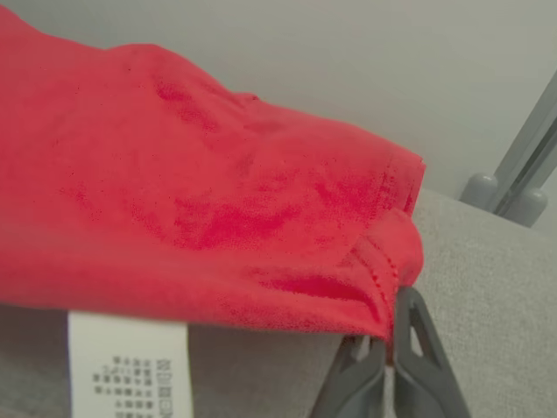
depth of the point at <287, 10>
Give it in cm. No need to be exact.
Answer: 50 cm.
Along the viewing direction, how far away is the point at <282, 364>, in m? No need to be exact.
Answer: 0.17 m.
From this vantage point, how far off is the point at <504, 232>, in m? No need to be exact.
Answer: 0.25 m.
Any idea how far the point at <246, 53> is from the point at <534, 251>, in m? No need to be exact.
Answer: 0.40 m.
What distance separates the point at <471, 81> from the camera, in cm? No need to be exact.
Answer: 48 cm.
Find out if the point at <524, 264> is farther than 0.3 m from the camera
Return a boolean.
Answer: False
